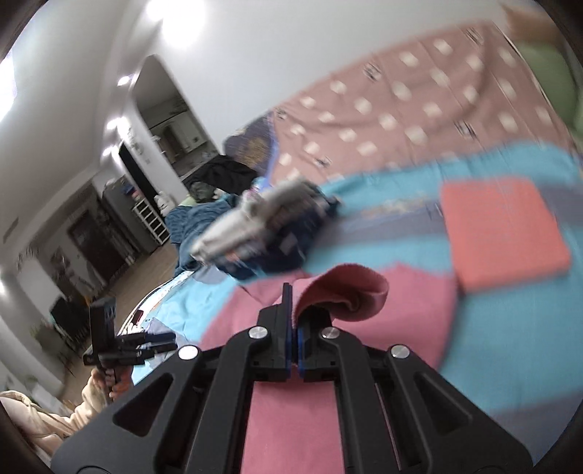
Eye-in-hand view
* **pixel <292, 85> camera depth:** 113 centimeters
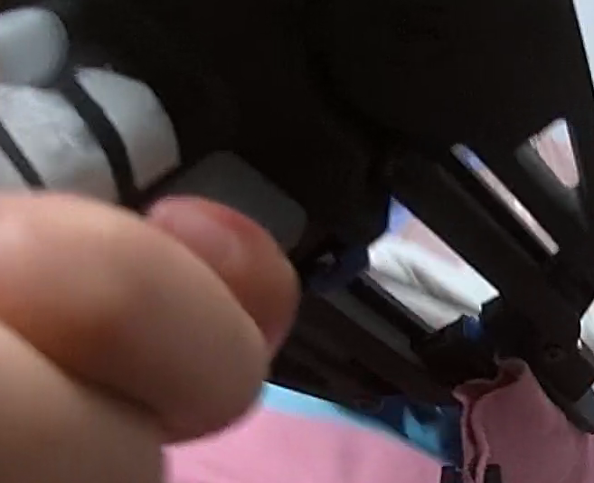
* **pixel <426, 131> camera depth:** 9 centimeters
